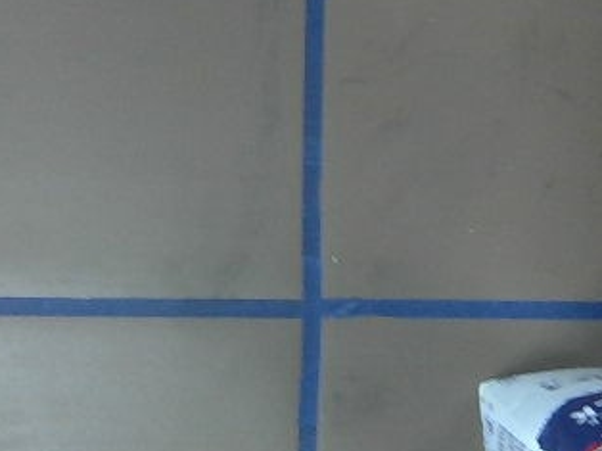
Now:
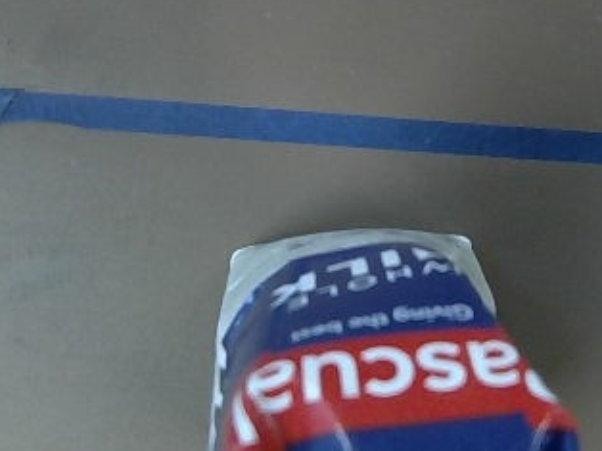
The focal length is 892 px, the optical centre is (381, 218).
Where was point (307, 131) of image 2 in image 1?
[521, 312]
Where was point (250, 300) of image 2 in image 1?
[550, 418]
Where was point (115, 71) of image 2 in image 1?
[411, 284]
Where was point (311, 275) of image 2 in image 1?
[588, 407]
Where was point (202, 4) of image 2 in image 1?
[459, 244]
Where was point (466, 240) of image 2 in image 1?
out of view
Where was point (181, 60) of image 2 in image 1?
[448, 276]
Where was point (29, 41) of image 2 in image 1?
[363, 270]
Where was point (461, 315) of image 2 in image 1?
out of view
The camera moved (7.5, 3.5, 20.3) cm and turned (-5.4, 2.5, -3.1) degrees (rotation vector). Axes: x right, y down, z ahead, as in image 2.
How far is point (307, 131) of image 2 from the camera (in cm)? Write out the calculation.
In image 1: (521, 312)
Lens distortion: small
Without the rotation = (521, 312) rotated by (5.4, -2.5, 3.1) degrees = (478, 234)
Shift in x = 478 - 307 = 171 px
Pixels from centre = 478 - 381 = 97 px
Depth = (focal length * move right - pixels from centre * move ahead) / shift = (892 * 7.5 - 97 * 20.3) / 171 = (6690 - 1969.1) / 171 = 4720.9 / 171 = 27.6 cm
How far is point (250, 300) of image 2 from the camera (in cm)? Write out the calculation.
In image 1: (550, 418)
Lens distortion: small
Without the rotation = (550, 418) rotated by (5.4, -2.5, 3.1) degrees = (499, 338)
Shift in x = 499 - 250 = 249 px
Pixels from centre = 499 - 381 = 118 px
Depth = (focal length * move right - pixels from centre * move ahead) / shift = (892 * 7.5 - 118 * 20.3) / 249 = (6690 - 2395.4) / 249 = 4294.6 / 249 = 17.2 cm
